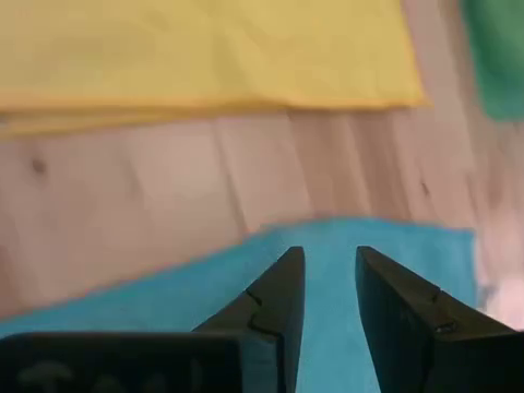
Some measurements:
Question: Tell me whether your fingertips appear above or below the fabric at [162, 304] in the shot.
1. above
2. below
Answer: 1.

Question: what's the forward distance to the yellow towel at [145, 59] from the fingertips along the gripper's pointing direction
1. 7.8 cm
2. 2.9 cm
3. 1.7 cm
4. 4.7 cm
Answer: 1.

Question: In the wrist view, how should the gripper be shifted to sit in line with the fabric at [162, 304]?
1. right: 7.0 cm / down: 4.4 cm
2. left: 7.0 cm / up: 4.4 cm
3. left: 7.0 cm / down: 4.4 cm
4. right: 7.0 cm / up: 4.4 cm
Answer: 3.

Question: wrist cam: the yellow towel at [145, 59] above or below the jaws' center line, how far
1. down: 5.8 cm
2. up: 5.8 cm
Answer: 2.

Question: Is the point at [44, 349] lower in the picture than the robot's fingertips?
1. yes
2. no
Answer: 1.

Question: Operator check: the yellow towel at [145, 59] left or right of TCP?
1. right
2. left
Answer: 2.

